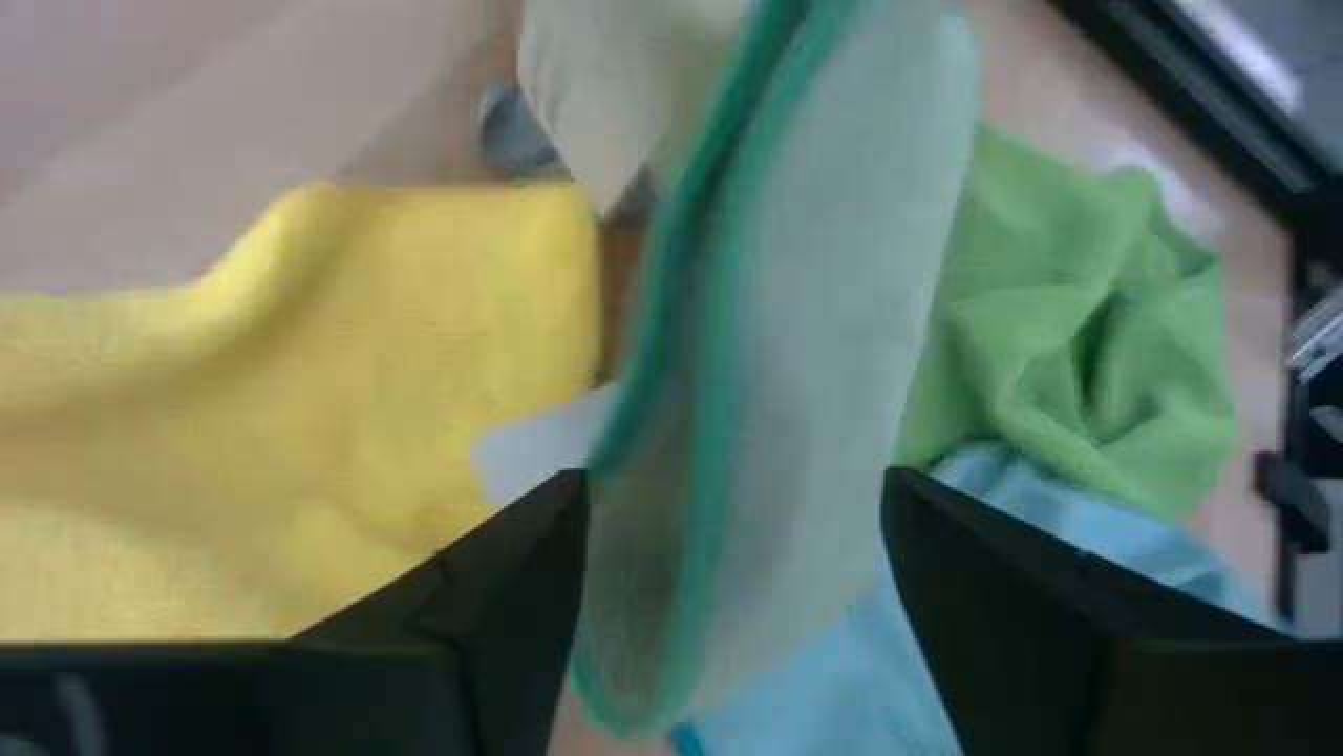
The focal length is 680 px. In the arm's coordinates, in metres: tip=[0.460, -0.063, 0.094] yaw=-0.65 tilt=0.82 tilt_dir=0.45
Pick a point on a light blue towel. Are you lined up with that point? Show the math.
Light blue towel: pixel (846, 702)
Where the gripper would land, going straight down: (577, 557)
Offset right in the image: about 0.088 m
Offset up in the image: about -0.038 m
Image right, in the arm's axes = (cos(yaw), sin(yaw)) = (cos(-0.65), sin(-0.65)) = (0.796, -0.605)
Image up, in the arm's axes = (-sin(yaw), cos(yaw)) = (0.605, 0.796)
Move = offset right * image right + offset up * image up = 0.088 * (0.796, -0.605) + (-0.038) * (0.605, 0.796) = (0.047, -0.083) m
New position = tip + move = (0.460, -0.063) + (0.047, -0.083) = (0.507, -0.146) m
Distance to move = sqrt(0.047^2 + (-0.083)^2) = 0.095 m
Lined up (within 0.02 m)? 0.095 >= 0.02, so no
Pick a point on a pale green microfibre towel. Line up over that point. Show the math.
Pale green microfibre towel: pixel (1094, 286)
Where the gripper would land, going straight down: (577, 557)
Offset right in the image: about 0.185 m
Offset up in the image: about 0.105 m
Image right, in the arm's axes = (cos(yaw), sin(yaw)) = (cos(-0.65), sin(-0.65)) = (0.796, -0.605)
Image up, in the arm's axes = (-sin(yaw), cos(yaw)) = (0.605, 0.796)
Move = offset right * image right + offset up * image up = 0.185 * (0.796, -0.605) + 0.105 * (0.605, 0.796) = (0.211, -0.028) m
New position = tip + move = (0.460, -0.063) + (0.211, -0.028) = (0.671, -0.091) m
Distance to move = sqrt(0.211^2 + (-0.028)^2) = 0.213 m
Lined up already (within 0.02 m)? 0.213 >= 0.02, so no
